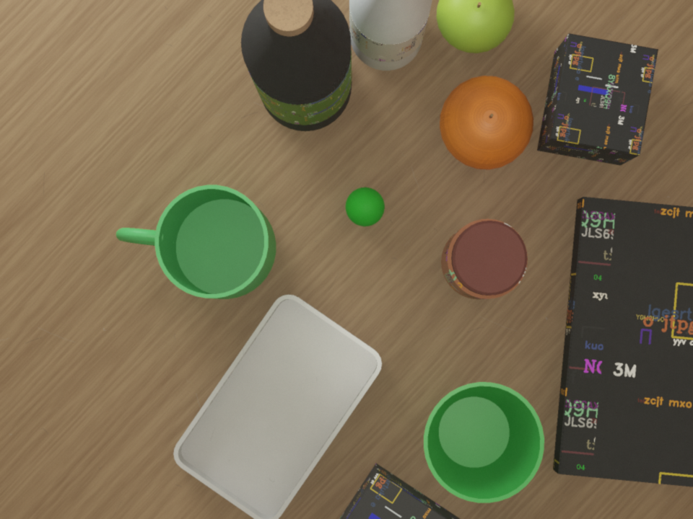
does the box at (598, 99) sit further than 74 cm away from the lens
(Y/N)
Y
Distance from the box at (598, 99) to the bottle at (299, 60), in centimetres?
26.6
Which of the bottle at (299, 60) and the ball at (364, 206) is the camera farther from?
ball
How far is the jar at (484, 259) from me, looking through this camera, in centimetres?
104.0
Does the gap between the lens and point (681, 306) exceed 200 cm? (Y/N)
N
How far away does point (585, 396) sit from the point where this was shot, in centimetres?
110.8
